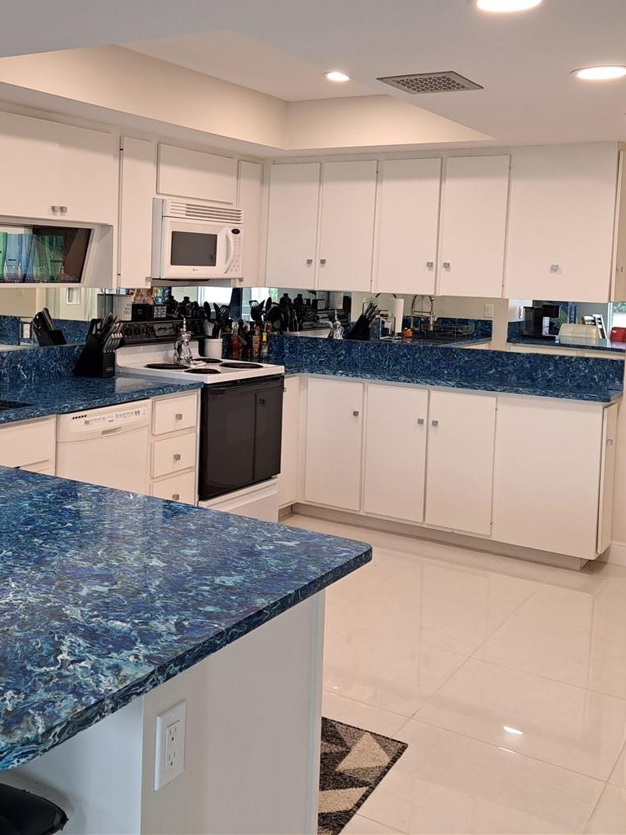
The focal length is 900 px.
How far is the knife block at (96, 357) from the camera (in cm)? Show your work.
Endpoints: (75, 363), (115, 363)
True size ≈ 20.4 cm
Apparent size = 115 - 75 = 40 px
Distance = focal length · true size / apparent size = 900 · 20.4 / 40 = 459.0 cm
